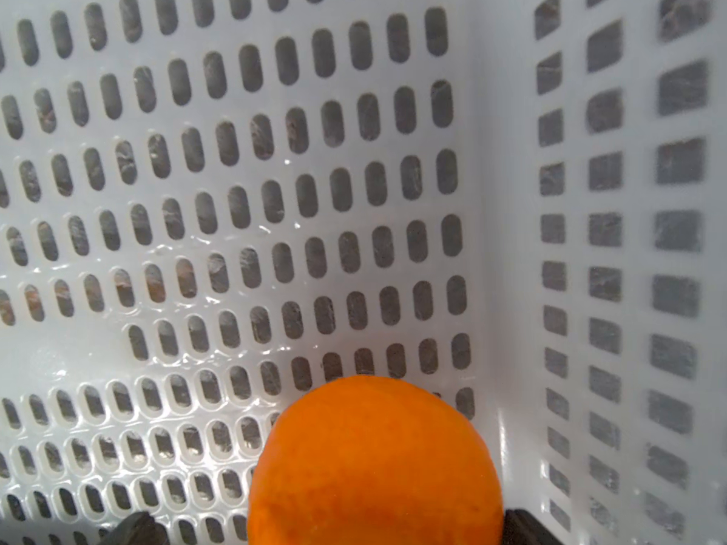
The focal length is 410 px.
Swinging the camera to the right, is the white basket located at (73, 213) lost from view later or earlier than the middle of the current shot?
Answer:
earlier
Panning which way, left or right, would bring the white basket located at (73, 213) through the centre of the view before it exits?
Answer:
left
